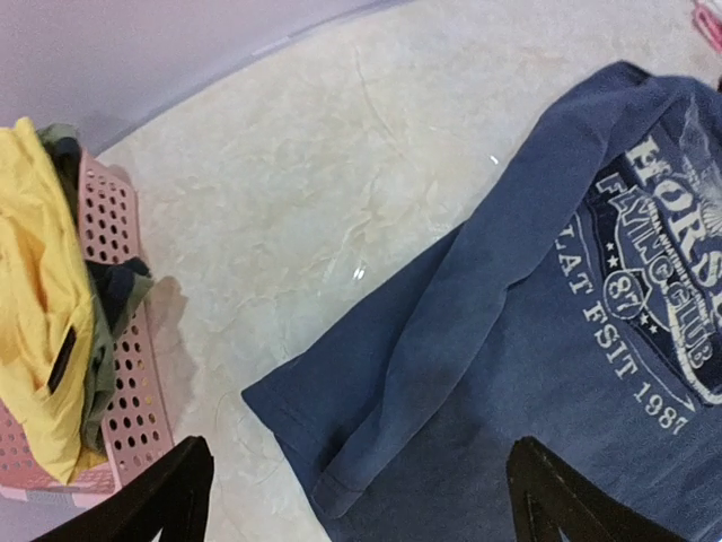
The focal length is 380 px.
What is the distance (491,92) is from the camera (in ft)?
0.953

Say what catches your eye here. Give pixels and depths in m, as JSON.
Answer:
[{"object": "folded-in sleeve", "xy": [451, 339], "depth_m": 0.248}, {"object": "yellow garment", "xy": [34, 305], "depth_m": 0.179}]

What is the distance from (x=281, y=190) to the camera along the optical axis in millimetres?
307

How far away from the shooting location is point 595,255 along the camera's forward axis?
0.246 m

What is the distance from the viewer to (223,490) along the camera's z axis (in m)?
0.262

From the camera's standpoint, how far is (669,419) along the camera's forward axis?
0.207 meters

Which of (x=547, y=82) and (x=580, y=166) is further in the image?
(x=547, y=82)

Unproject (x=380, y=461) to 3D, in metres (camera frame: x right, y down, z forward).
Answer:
(0.015, 0.134, 0.239)

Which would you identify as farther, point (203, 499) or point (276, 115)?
point (276, 115)

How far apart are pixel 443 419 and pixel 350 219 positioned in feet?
0.528

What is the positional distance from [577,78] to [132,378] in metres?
0.454

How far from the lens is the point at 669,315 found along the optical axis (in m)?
0.224

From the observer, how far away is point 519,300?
0.825 ft

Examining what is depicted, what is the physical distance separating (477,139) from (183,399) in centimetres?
32.1

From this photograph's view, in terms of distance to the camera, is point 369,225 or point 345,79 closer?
point 369,225

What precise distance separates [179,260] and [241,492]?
0.203m

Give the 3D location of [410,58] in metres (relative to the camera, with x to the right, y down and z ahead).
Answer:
(0.047, -0.188, 0.313)

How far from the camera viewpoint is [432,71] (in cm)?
30.5
